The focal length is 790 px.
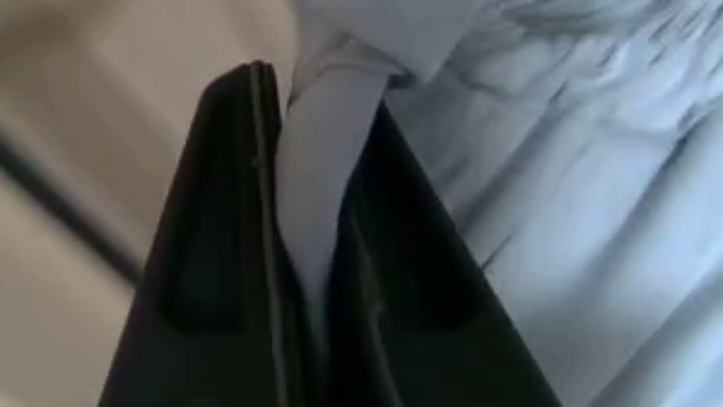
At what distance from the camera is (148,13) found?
0.632 m

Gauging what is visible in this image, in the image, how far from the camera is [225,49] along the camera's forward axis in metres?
0.646

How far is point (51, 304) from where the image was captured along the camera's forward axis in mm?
735

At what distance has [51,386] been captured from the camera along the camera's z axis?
2.505 feet

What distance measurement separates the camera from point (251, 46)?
63.9 cm

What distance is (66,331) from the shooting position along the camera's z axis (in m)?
0.759

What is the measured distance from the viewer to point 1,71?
0.563 m

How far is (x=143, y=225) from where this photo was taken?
716 millimetres
